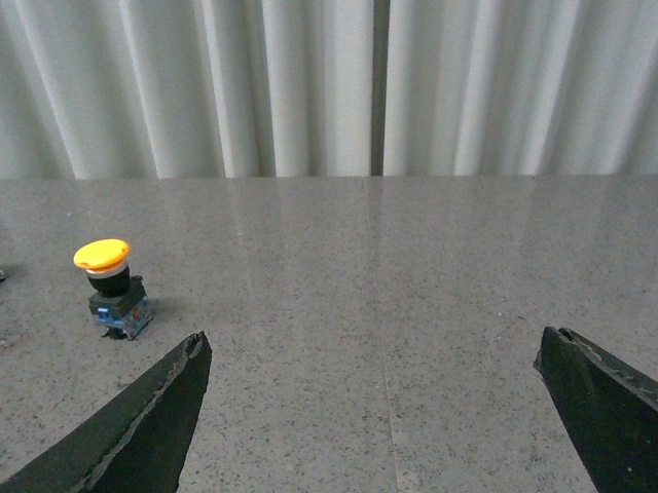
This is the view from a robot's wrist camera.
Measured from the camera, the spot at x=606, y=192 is 0.60 m away.
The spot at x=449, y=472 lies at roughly 0.24 m from the camera.
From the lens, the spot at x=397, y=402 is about 0.28 m away.
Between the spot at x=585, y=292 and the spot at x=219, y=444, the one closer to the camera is the spot at x=219, y=444.
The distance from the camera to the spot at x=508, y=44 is 0.60 m.
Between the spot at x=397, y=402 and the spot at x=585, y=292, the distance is 0.24 m.
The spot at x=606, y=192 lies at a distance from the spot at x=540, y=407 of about 0.47 m.
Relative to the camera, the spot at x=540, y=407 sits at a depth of 0.28 m.
